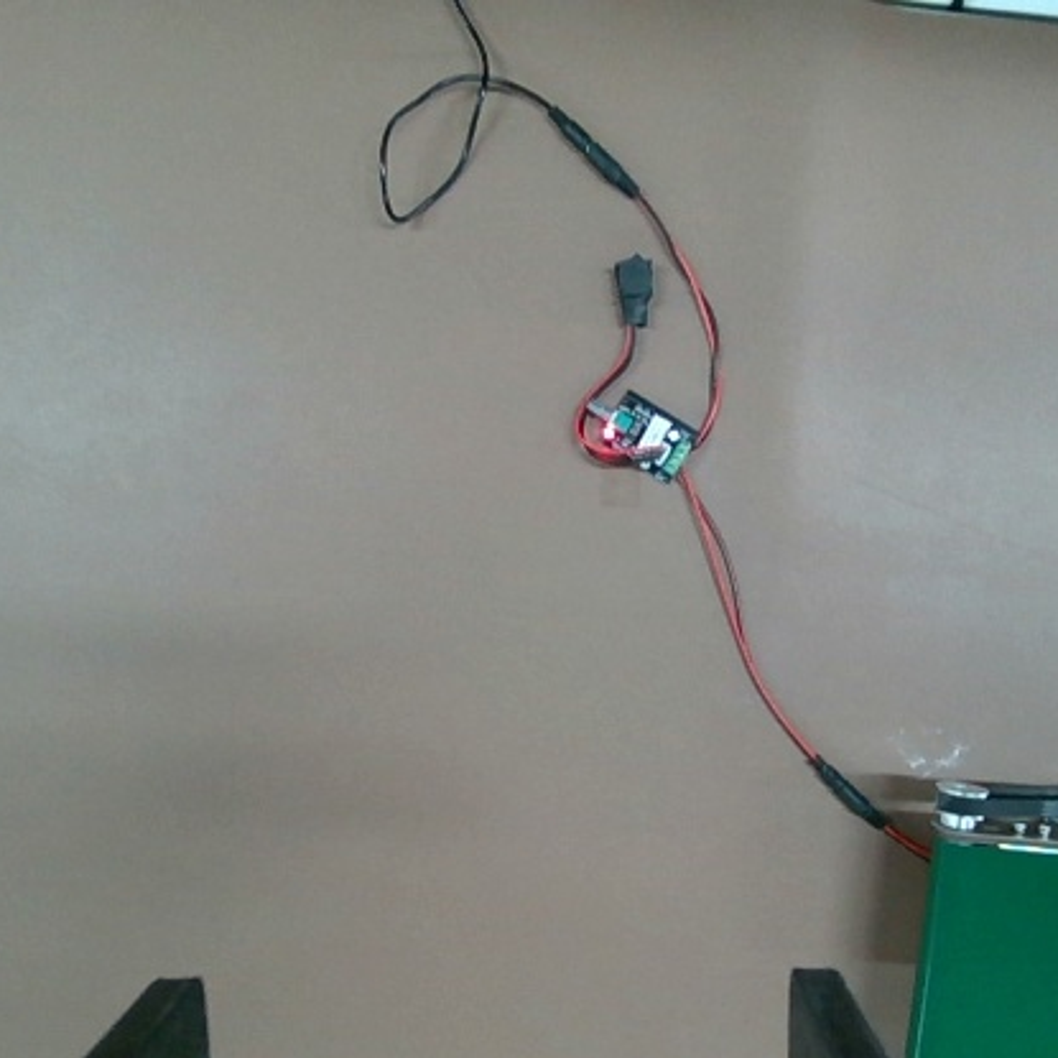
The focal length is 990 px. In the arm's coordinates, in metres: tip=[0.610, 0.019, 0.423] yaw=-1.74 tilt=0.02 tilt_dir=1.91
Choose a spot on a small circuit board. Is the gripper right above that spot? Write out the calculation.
Small circuit board: pixel (641, 432)
Going straight down, the gripper lands at: (563, 656)
Offset right in the image ≈ 0.047 m
Offset up in the image ≈ 0.131 m
Image right, in the arm's axes = (cos(yaw), sin(yaw)) = (cos(-1.74), sin(-1.74)) = (-0.168, -0.986)
Image up, in the arm's axes = (-sin(yaw), cos(yaw)) = (0.986, -0.168)
Move = offset right * image right + offset up * image up = 0.047 * (-0.168, -0.986) + 0.131 * (0.986, -0.168) = (0.121, -0.068) m
New position = tip + move = (0.610, 0.019) + (0.121, -0.068) = (0.731, -0.049) m
Distance to move = sqrt(0.121^2 + (-0.068)^2) = 0.139 m
Lined up (within 0.02 m)? 0.139 >= 0.02, so no
